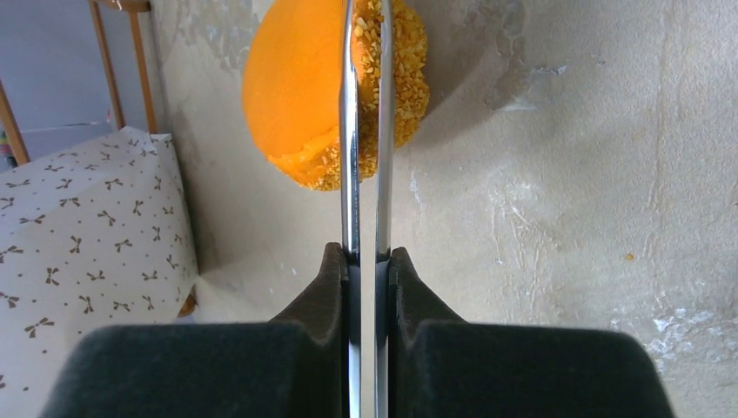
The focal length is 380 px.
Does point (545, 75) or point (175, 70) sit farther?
point (175, 70)

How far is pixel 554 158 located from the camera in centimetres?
15.9

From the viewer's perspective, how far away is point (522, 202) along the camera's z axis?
0.18 metres

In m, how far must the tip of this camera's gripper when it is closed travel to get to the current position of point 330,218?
0.15

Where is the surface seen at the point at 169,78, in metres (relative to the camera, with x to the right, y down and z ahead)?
(-0.252, -0.165, 0.453)

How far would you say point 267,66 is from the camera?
186 millimetres

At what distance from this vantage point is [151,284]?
407 millimetres

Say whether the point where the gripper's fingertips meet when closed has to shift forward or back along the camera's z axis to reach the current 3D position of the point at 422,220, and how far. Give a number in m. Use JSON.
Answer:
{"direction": "forward", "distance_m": 0.074}

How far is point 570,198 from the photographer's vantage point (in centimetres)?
16.0

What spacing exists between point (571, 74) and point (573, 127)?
0.02m

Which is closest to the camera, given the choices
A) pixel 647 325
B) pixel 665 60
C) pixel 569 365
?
pixel 569 365

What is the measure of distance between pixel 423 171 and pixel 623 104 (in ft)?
0.33

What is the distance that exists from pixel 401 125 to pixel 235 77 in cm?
23.6

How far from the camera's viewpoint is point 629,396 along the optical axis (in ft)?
0.10

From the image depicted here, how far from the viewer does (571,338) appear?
0.03 m

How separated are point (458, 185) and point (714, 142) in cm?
10.3

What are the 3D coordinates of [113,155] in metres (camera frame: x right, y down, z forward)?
(-0.305, -0.068, 0.432)

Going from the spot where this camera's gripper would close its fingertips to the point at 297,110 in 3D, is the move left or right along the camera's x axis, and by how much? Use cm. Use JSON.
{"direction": "left", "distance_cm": 3.4}

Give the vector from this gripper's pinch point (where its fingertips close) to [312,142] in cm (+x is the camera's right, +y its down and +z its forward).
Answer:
(-2.6, -4.8, 1.7)

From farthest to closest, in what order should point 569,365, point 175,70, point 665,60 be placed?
point 175,70 → point 665,60 → point 569,365

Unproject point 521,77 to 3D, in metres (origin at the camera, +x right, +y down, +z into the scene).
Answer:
(0.062, -0.058, 0.159)

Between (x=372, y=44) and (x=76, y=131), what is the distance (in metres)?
0.67

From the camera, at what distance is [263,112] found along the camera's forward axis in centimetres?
19.1

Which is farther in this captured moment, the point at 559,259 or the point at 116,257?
the point at 116,257

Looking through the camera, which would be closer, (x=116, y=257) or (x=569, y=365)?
(x=569, y=365)

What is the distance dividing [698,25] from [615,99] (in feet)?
0.10

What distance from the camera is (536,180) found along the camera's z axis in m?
0.17
